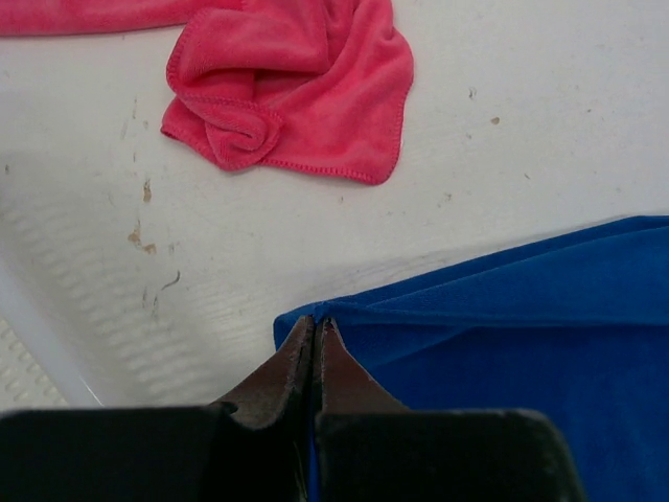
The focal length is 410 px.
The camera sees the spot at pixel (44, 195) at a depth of 28.1cm.
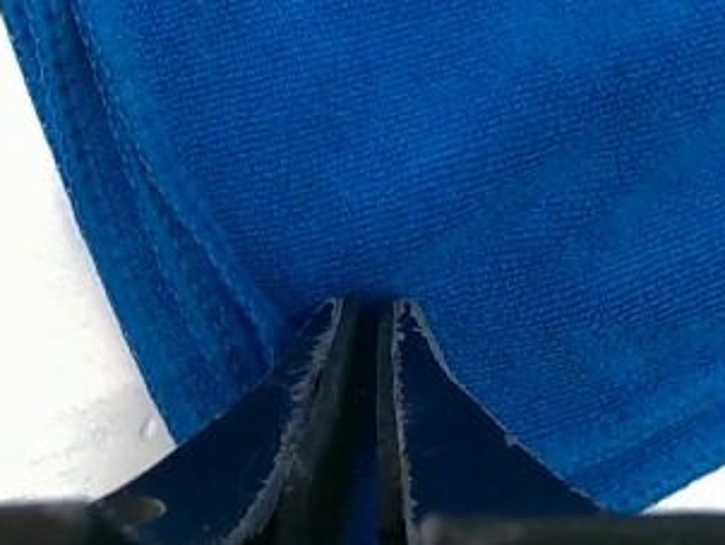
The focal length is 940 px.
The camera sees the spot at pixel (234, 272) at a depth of 14.6cm.
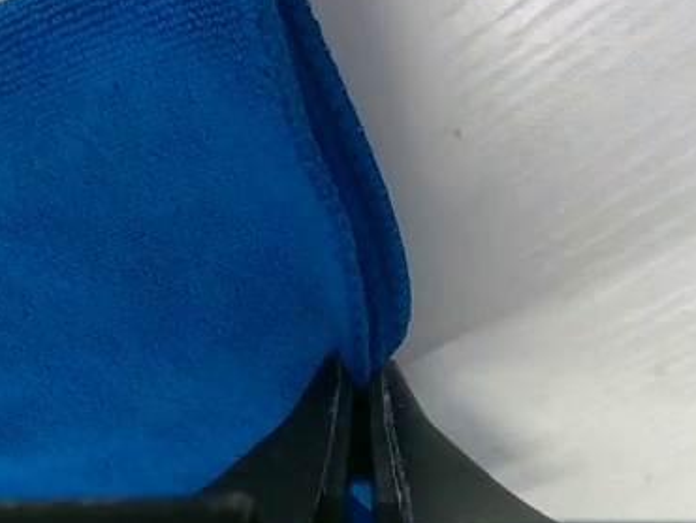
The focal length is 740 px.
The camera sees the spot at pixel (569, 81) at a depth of 12.1cm.
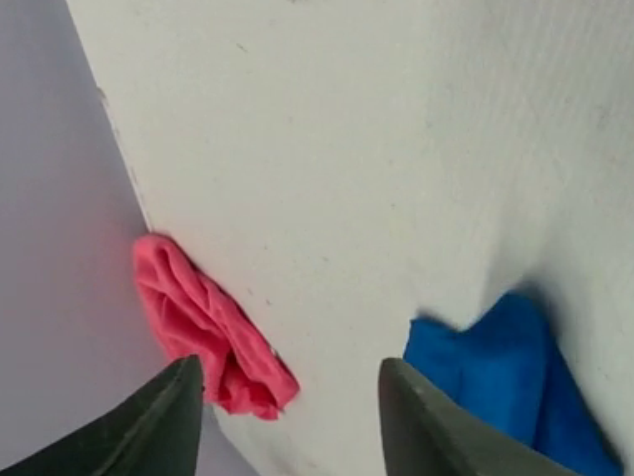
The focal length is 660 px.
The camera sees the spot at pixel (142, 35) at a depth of 40.6cm.
